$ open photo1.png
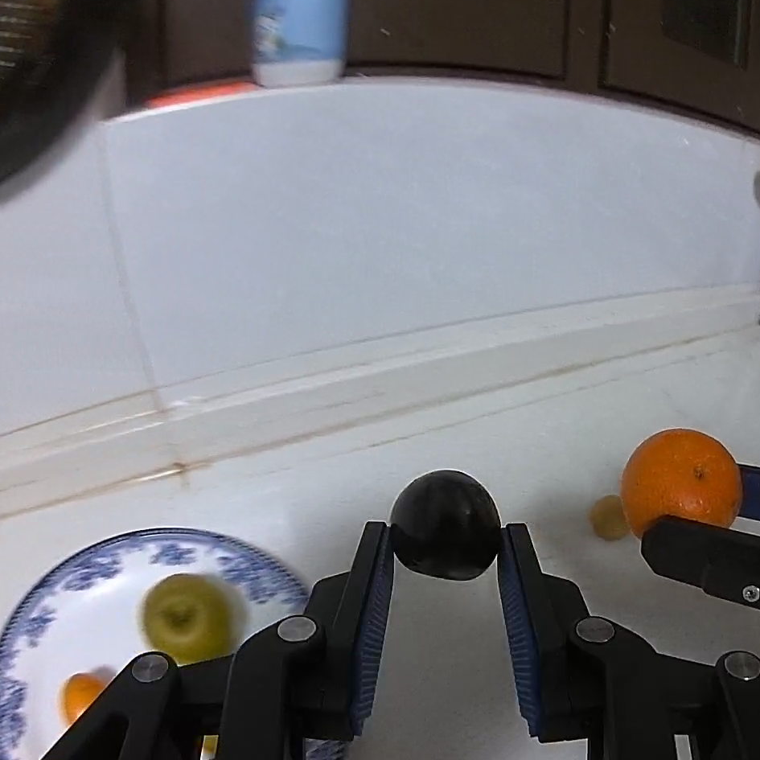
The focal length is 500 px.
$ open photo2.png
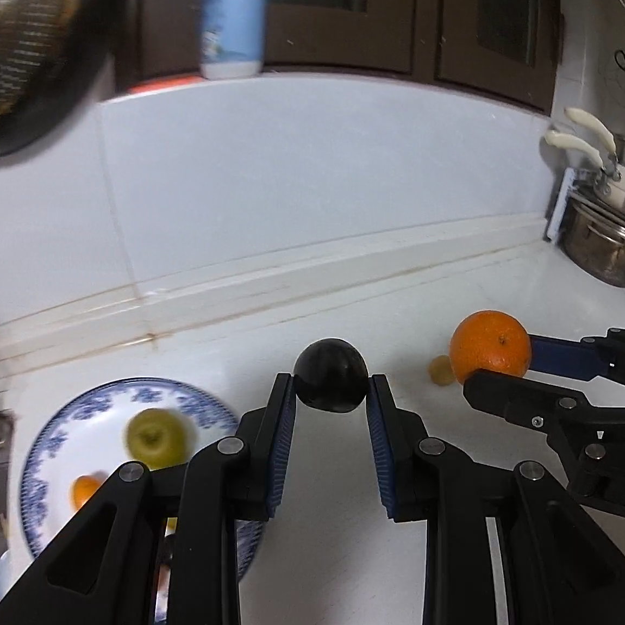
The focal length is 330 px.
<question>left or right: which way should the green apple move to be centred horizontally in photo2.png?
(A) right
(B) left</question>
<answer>A</answer>
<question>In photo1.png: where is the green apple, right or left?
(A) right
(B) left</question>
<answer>B</answer>
